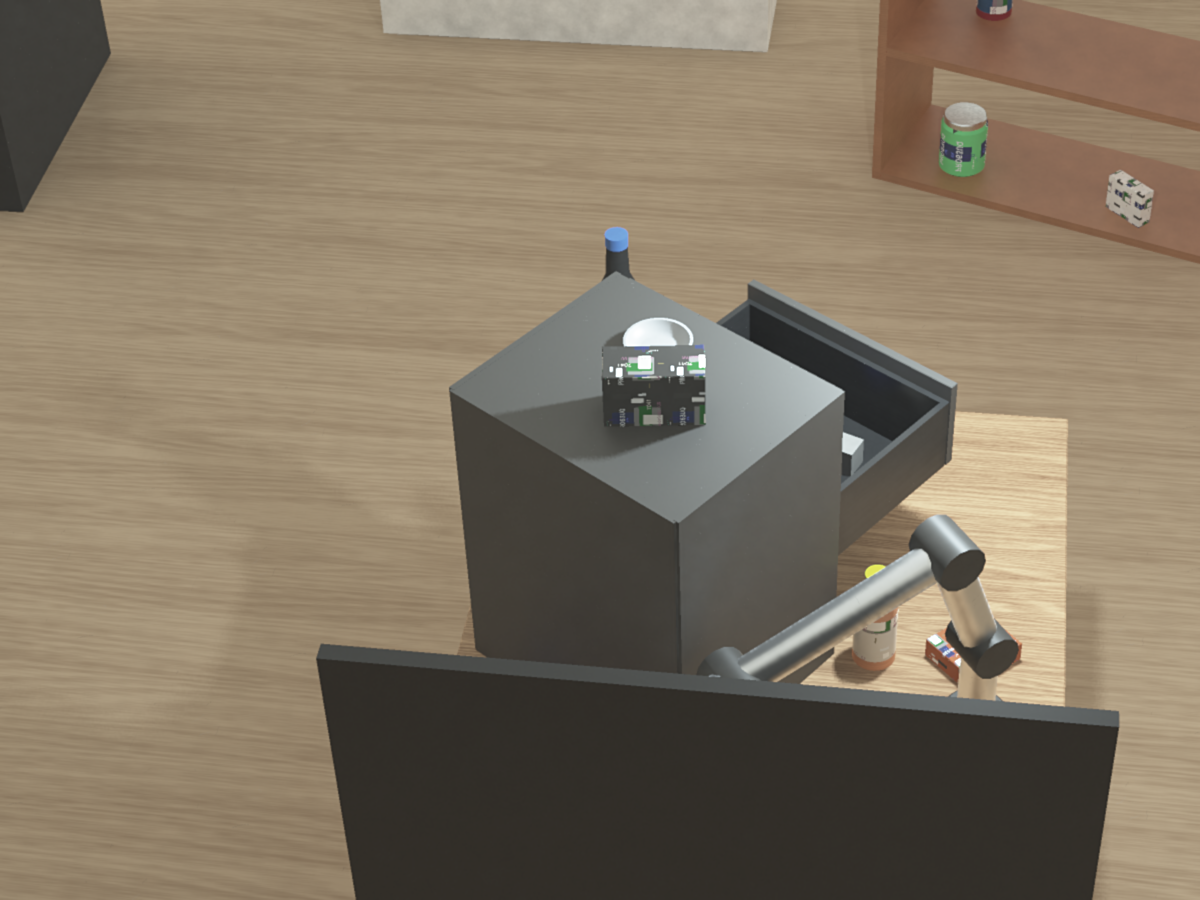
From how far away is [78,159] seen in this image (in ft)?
16.17

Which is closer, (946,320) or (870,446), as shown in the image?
(870,446)

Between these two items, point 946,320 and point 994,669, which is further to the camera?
point 946,320

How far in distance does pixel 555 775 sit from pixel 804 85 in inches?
113.32

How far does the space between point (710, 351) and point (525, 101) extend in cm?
235.9

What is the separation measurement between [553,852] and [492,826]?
0.07 metres

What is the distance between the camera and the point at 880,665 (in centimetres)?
295.2

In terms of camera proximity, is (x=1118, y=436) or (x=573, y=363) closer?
(x=573, y=363)

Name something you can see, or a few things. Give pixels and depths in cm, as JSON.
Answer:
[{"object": "box", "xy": [653, 385], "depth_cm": 263.3}]

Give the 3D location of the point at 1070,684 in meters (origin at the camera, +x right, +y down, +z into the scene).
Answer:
(0.727, 0.362, 3.753)

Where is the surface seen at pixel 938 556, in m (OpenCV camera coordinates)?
(0.365, 0.115, 2.621)

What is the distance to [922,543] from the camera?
8.665 feet

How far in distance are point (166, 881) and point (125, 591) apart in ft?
2.04

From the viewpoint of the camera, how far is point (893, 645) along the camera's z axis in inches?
115.91

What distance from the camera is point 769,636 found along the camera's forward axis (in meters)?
2.83

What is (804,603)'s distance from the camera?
285.9 centimetres

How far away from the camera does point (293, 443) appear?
4245mm

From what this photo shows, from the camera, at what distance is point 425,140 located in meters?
4.93
